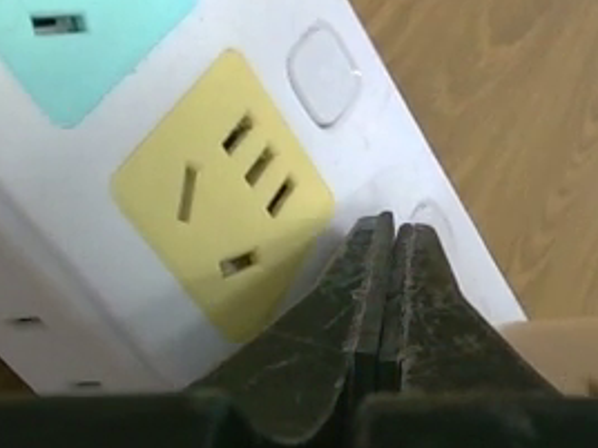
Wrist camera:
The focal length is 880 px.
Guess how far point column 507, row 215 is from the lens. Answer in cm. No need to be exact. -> About 28 centimeters
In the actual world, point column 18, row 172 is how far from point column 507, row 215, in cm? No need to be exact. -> About 20 centimeters
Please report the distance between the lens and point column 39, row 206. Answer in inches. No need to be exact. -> About 4 inches
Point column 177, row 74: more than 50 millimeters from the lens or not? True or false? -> True
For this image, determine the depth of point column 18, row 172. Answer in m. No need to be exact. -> About 0.11 meters
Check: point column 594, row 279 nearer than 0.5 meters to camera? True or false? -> True
